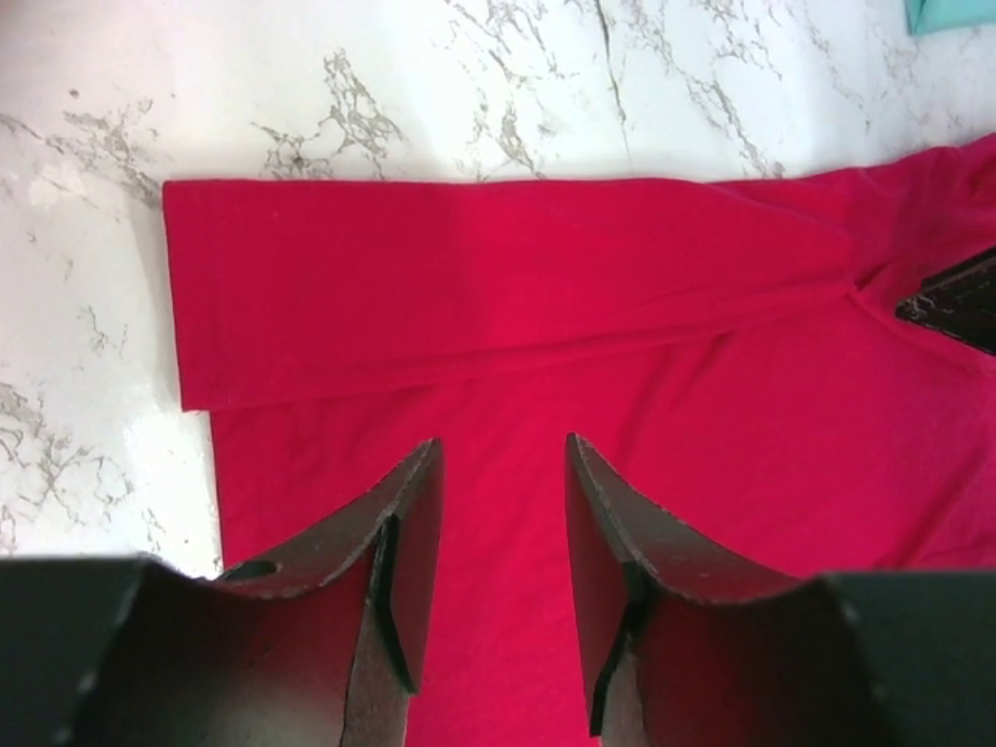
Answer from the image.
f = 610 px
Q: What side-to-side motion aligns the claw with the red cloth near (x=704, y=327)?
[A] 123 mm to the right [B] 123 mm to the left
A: A
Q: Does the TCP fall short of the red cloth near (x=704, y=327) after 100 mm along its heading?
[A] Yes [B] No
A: A
